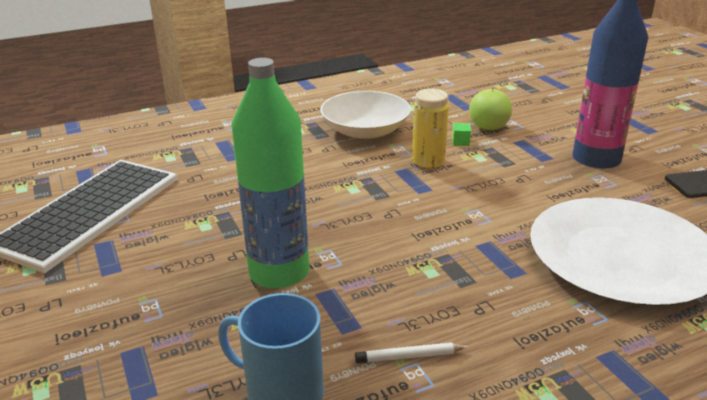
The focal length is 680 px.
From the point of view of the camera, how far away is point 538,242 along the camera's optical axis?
992mm

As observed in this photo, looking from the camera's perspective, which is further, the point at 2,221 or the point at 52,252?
the point at 2,221

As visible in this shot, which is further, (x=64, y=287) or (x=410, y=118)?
(x=410, y=118)

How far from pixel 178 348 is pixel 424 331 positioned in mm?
310

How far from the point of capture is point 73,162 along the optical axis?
126.9 cm

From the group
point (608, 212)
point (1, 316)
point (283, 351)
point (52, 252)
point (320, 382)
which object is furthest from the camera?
point (608, 212)

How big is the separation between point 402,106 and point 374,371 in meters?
0.702

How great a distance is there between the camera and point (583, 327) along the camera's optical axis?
0.866 m

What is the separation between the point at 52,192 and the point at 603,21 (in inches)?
38.56

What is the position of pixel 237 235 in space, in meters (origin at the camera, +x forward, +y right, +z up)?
(1.055, -0.181, -0.055)

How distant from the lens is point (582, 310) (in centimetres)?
89.4

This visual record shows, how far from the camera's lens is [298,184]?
34.74 inches

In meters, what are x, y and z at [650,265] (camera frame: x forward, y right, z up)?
(0.969, 0.424, -0.093)

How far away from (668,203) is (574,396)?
19.31 inches

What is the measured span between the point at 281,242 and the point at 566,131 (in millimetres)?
717

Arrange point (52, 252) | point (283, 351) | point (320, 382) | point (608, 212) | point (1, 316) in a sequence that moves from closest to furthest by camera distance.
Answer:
point (283, 351) → point (320, 382) → point (1, 316) → point (52, 252) → point (608, 212)

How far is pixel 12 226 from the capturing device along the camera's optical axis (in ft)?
3.480

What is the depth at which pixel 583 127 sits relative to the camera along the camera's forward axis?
121.1 cm

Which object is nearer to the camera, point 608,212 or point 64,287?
point 64,287

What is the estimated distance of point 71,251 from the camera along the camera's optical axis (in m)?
1.013

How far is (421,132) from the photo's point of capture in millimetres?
1193

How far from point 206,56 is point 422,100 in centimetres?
186.9

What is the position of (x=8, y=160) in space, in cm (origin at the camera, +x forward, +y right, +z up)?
(128.1, -65.1, 7.5)
